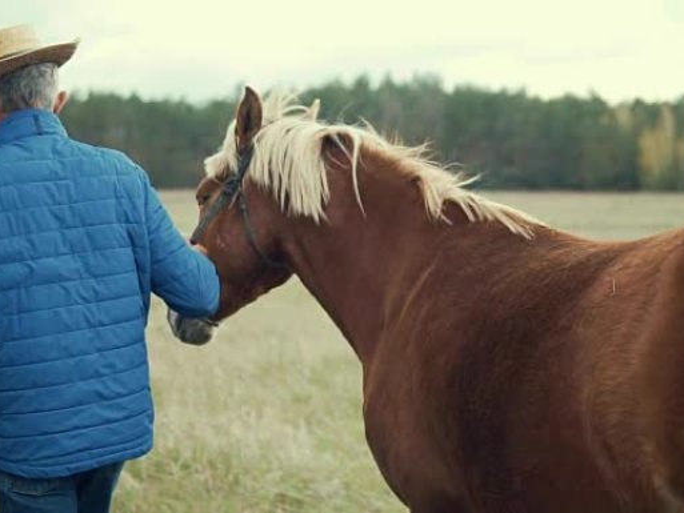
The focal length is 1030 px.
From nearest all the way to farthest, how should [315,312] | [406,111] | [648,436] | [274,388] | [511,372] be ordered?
[648,436] → [511,372] → [274,388] → [315,312] → [406,111]

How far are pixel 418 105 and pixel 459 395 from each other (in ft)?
85.4

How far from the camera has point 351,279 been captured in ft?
14.4

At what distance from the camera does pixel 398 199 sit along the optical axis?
14.1 ft

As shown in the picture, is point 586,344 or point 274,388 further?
point 274,388

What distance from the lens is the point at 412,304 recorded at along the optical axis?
158 inches

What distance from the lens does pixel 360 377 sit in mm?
10320

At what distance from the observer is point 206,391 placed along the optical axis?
9237 mm

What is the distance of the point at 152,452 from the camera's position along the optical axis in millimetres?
7069

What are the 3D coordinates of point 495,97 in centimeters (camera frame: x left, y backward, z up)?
(-464, -3116, 480)

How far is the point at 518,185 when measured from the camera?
103 ft

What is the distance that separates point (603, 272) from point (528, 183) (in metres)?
28.6

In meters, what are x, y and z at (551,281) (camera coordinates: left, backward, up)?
(-0.68, -3.34, -0.08)

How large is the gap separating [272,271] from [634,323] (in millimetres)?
2164

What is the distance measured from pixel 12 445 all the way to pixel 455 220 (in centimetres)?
189

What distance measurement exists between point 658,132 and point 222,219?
27413 millimetres

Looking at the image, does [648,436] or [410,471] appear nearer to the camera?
[648,436]

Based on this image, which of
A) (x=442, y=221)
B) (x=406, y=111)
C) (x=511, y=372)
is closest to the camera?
(x=511, y=372)

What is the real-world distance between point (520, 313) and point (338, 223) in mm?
1261

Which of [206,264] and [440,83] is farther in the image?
[440,83]

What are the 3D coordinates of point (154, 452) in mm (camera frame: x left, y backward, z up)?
(1301, -7128, -1357)

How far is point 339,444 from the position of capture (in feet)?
25.2

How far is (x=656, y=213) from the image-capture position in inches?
1284
